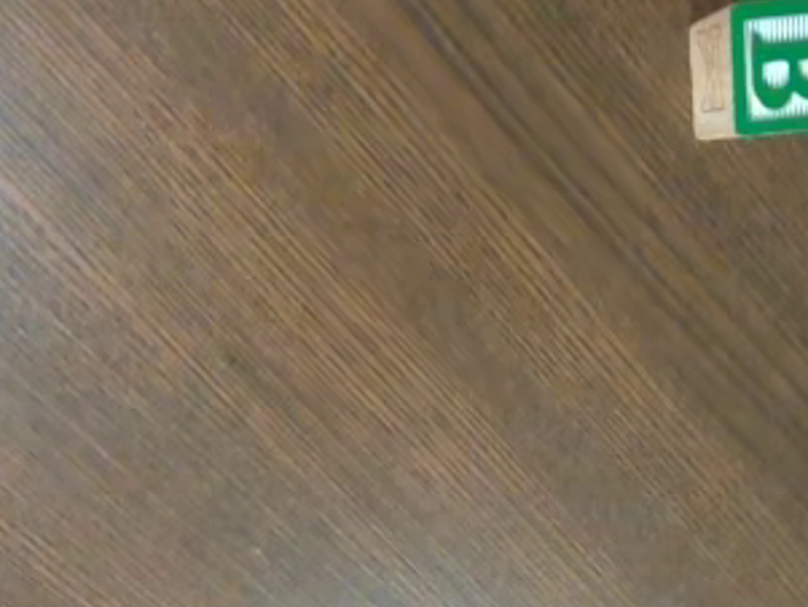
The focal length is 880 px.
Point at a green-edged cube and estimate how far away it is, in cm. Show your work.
Location: (777, 44)
Opposite edges: (770, 1), (779, 132)
Size in pixels = sqrt((779 - 770)^2 + (132 - 1)^2) = 131 px
Physical size ≈ 3.0 cm
Distance = focal length * physical size / size in pixels = 880 * 3.0 / 131 = 20.2 cm
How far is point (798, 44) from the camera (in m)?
0.202
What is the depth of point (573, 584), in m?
0.263
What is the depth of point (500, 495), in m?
0.255
